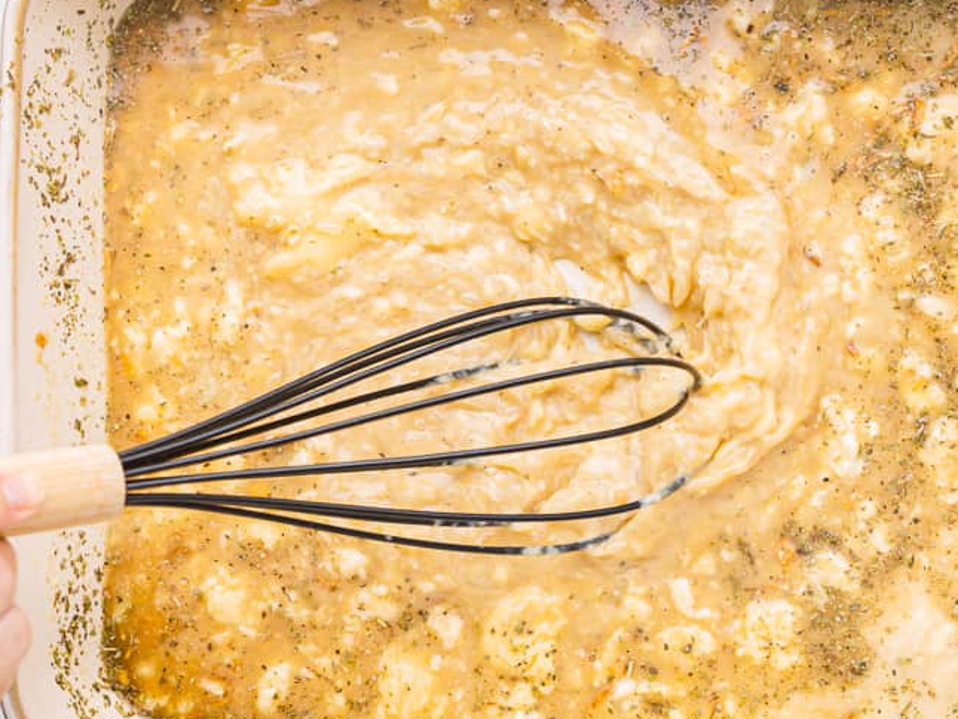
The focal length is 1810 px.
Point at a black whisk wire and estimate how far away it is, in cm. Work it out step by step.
Position in the image: (382, 361)
Edge pixels: (131, 479), (698, 376)
Size in pixels = √((698 − 131)² + (479 − 376)²) = 576 px
Physical size ≈ 15.3 cm
Distance = focal length × physical size / size in pixels = 1810 × 15.3 / 576 = 48.1 cm
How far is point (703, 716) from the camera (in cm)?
50.4
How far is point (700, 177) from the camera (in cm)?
50.5
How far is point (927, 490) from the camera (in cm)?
50.4
